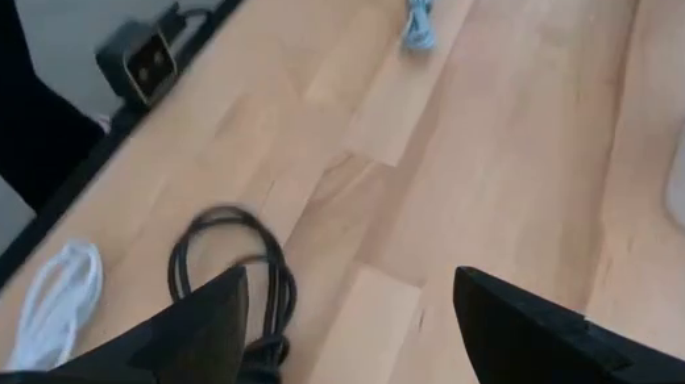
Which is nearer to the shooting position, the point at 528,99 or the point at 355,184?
the point at 355,184

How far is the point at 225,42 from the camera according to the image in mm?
370

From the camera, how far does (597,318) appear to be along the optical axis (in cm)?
26.8

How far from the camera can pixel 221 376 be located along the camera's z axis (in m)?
0.081

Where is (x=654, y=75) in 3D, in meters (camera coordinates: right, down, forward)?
(0.254, -0.095, 0.372)

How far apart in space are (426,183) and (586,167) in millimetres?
118

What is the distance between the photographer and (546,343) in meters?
0.074

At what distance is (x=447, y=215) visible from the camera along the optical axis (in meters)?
0.298

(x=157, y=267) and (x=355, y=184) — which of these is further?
(x=355, y=184)

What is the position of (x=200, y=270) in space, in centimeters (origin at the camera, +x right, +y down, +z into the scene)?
(-9.1, 5.0, 27.0)

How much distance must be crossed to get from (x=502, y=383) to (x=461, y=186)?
234 mm

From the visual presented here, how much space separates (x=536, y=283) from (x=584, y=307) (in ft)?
0.098

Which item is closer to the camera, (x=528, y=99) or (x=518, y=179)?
(x=518, y=179)

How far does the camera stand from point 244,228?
286 mm

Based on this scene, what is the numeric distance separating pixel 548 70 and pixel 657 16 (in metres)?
0.131

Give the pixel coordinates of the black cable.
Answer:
(275, 292)

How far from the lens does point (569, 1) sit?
0.418 m

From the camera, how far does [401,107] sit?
0.344 meters
